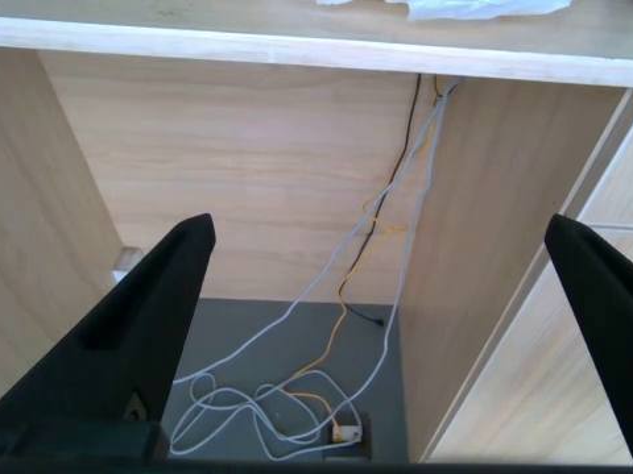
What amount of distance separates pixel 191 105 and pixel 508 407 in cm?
76.5

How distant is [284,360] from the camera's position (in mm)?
1169

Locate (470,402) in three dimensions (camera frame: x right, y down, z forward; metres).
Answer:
(0.227, 0.244, 0.638)

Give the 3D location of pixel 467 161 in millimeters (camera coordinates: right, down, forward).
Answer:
(234, -116, 675)

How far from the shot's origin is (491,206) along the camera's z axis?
0.564 m

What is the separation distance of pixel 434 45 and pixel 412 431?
925 millimetres

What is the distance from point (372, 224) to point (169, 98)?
0.501 metres

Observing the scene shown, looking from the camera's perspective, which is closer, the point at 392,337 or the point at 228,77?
the point at 228,77

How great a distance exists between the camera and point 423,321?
91.2cm

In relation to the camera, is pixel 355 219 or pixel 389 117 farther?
pixel 355 219

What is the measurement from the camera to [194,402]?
1.110 m

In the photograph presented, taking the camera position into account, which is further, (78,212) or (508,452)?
(78,212)

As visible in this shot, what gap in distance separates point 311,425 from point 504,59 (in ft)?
3.218

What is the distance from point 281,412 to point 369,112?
0.725 meters

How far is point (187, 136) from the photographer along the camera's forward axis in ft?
3.057

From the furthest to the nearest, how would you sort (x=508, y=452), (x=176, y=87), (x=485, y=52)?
(x=176, y=87) > (x=508, y=452) > (x=485, y=52)

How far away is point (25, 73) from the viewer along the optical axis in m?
0.816

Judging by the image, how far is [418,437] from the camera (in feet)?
3.022

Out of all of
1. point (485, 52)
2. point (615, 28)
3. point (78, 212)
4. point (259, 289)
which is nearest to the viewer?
point (485, 52)

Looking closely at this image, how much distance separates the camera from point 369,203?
1.006 meters

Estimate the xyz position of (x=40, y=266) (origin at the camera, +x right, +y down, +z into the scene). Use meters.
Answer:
(-0.505, 0.056, 0.870)

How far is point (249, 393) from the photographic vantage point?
1.118 metres

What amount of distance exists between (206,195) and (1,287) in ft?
1.349
